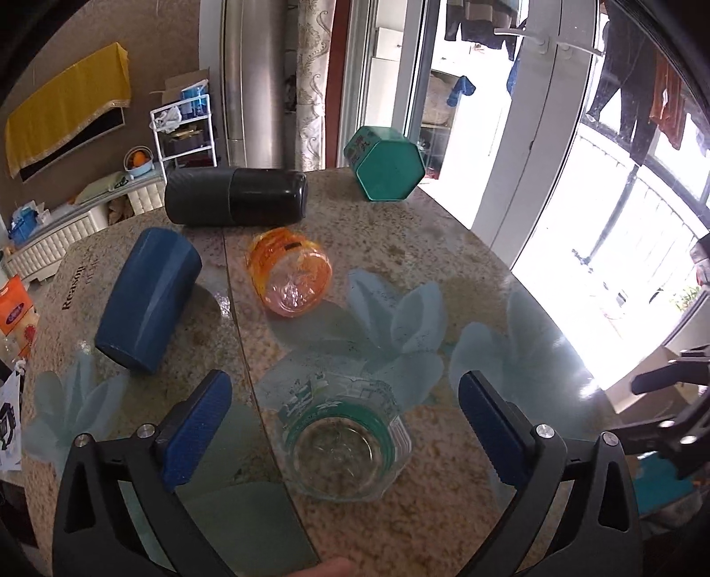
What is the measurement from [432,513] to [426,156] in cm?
200.8

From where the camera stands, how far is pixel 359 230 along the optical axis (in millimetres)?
334

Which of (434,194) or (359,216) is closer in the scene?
(359,216)

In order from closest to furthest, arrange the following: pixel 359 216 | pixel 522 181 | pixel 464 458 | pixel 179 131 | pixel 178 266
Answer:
pixel 464 458 < pixel 178 266 < pixel 359 216 < pixel 522 181 < pixel 179 131

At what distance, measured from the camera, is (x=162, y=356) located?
0.196 metres

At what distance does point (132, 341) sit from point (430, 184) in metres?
2.076

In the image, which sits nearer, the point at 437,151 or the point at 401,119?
the point at 401,119

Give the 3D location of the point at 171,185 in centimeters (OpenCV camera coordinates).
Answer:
(-21.7, -13.4, 26.1)

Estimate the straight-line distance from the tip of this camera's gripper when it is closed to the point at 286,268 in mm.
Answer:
99

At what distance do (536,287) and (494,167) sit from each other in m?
1.243

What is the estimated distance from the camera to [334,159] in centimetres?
147.3

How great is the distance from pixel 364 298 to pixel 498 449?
200 millimetres

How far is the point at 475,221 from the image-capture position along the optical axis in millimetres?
707

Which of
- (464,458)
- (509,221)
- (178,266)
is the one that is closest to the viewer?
(464,458)

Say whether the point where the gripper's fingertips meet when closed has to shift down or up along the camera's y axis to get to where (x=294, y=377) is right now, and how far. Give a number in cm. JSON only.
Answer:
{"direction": "down", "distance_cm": 2.9}

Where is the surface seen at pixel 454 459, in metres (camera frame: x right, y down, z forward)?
(0.077, 0.121, 0.163)

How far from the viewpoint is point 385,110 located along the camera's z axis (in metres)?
1.337

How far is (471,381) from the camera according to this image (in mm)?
97

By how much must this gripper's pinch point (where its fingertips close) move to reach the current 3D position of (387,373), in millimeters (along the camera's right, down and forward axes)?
(31, 27, 80)

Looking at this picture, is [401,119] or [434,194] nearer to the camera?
[401,119]

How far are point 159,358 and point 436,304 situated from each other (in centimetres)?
26.2

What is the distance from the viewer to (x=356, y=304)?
0.255 metres

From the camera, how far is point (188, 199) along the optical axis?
267 millimetres

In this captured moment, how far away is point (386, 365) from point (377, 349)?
16 mm

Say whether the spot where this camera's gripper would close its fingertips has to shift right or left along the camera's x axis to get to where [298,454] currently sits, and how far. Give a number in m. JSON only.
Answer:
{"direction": "left", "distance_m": 0.034}

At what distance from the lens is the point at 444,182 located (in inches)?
73.57

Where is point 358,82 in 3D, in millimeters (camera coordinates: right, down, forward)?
(50, -1135, 1128)
